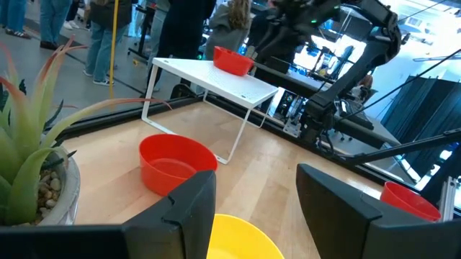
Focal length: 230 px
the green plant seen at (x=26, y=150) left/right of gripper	Left
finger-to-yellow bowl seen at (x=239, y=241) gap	18.8 cm
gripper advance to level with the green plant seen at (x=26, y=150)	5.3 cm
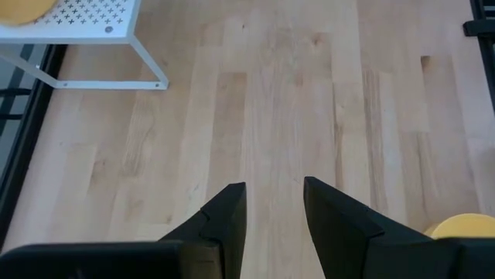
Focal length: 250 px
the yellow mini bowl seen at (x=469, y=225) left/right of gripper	Right
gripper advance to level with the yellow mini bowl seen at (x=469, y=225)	14.4 cm
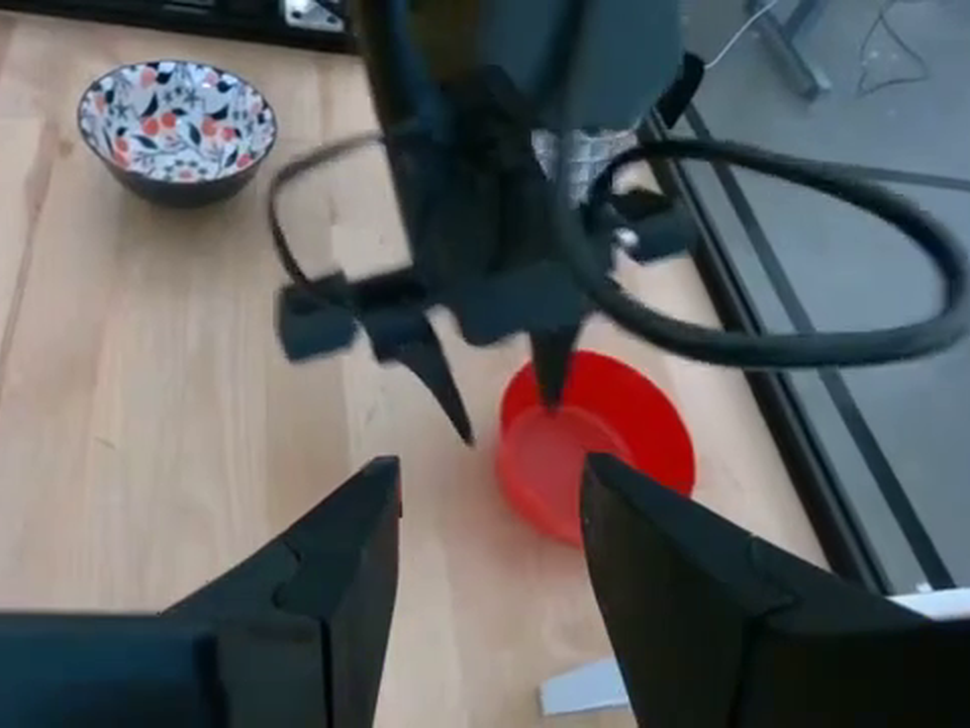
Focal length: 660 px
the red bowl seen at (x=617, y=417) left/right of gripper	Right
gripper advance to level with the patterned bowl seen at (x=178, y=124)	39.5 cm
